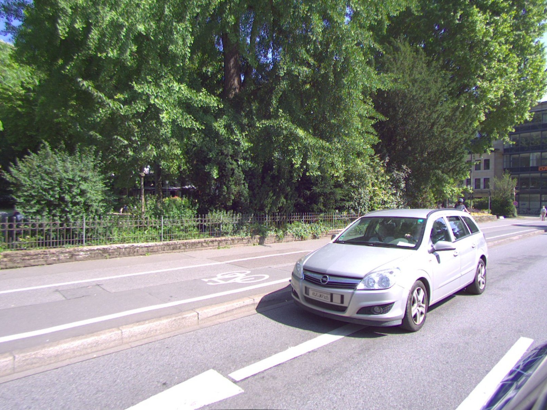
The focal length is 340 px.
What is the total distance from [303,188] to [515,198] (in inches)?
2349

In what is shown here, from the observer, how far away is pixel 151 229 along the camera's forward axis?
385 inches

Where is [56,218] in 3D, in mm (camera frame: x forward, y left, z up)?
(7794, 5201, -305)

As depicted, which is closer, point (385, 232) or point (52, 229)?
point (385, 232)

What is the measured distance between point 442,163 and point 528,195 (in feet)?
179

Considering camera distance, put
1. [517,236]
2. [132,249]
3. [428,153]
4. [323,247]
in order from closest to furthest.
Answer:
[323,247]
[132,249]
[517,236]
[428,153]

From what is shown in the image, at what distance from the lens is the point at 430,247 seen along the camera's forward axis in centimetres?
476

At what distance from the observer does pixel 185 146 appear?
477 inches

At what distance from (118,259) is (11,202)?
2991 millimetres

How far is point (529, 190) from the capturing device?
193ft

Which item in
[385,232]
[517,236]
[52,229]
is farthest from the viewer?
[517,236]

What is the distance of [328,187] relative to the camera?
1554 centimetres

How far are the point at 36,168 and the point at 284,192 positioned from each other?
25.3ft

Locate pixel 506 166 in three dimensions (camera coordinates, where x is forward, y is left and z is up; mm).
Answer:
(62362, -40625, 6425)

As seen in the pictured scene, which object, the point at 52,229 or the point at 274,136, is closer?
the point at 52,229

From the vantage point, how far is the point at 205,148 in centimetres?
1084

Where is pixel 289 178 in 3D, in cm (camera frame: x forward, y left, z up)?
(1307, -59, 98)

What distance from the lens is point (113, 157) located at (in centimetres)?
890

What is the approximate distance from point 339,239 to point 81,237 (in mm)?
6411

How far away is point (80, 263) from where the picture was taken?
7251 mm

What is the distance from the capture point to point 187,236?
974 cm

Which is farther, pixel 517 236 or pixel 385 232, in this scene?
pixel 517 236

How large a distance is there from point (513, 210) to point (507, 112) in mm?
20913
